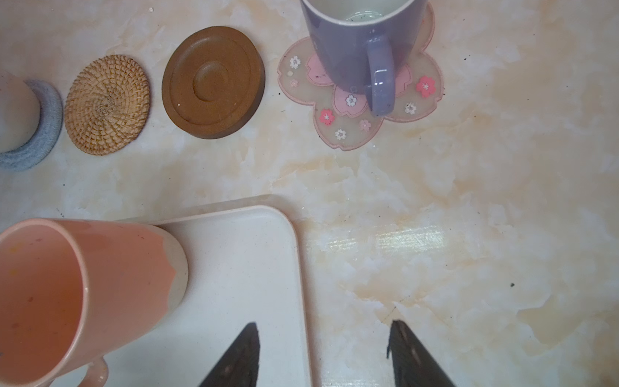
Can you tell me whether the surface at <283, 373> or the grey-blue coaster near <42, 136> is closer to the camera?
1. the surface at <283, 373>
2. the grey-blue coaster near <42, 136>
1

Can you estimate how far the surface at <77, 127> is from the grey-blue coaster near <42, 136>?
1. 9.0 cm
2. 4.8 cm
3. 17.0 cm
2

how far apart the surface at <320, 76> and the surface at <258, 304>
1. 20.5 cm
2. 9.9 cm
1

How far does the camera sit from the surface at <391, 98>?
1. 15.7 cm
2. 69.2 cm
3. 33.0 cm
1

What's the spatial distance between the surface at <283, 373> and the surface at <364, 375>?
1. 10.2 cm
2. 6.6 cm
2

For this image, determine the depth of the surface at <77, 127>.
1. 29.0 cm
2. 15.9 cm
1

